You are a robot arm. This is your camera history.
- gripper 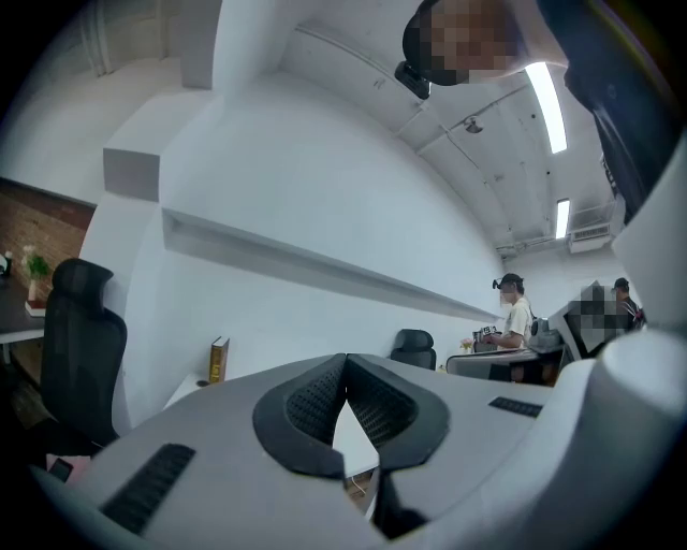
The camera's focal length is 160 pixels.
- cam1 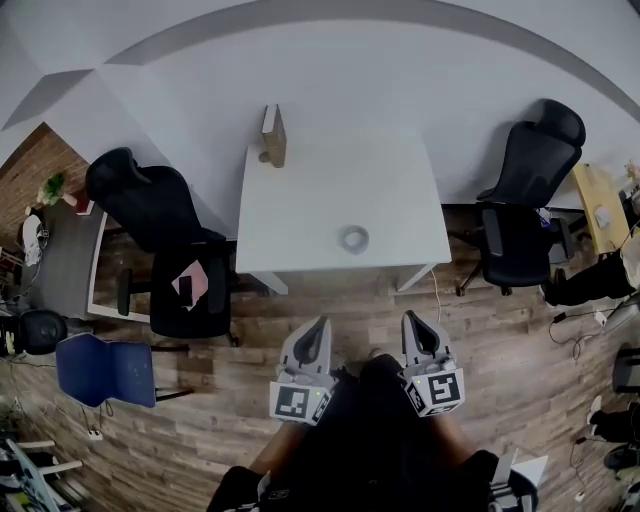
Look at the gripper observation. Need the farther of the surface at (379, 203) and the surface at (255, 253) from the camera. surface at (379, 203)
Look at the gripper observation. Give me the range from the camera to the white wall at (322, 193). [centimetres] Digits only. 85.1
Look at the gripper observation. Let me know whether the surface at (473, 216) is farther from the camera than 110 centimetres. yes
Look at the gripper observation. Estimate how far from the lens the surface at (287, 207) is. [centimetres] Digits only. 73.9
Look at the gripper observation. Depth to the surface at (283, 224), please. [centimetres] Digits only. 72.1
